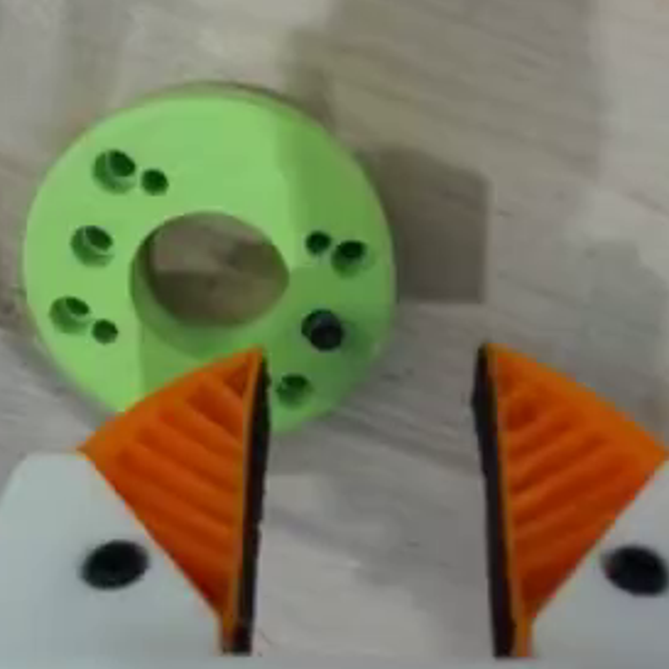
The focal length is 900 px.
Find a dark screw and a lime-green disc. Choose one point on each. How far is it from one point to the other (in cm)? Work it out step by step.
Dark screw: pixel (322, 324), depth ≈ 21.7 cm
Lime-green disc: pixel (211, 148), depth ≈ 20.0 cm
Gap across the image ≈ 4.6 cm
Depth gap = 21.7 - 20.0 = 1.7 cm
Straight-line distance = sqrt(gap across the image^2 + depth gap^2) = sqrt(4.6^2 + 1.7^2) = 4.9 cm
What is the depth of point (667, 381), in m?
0.252
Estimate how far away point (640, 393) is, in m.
0.253
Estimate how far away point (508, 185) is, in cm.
22.6
